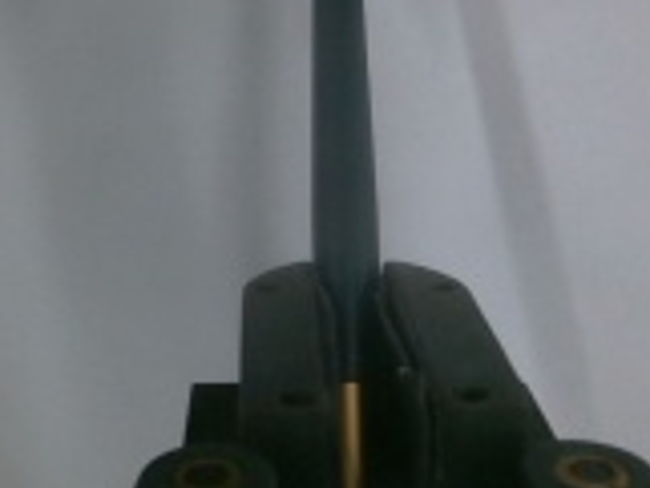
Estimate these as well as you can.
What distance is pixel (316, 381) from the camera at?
8.3 cm
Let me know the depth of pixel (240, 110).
17.2 cm
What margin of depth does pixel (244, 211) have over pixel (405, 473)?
8.7 cm
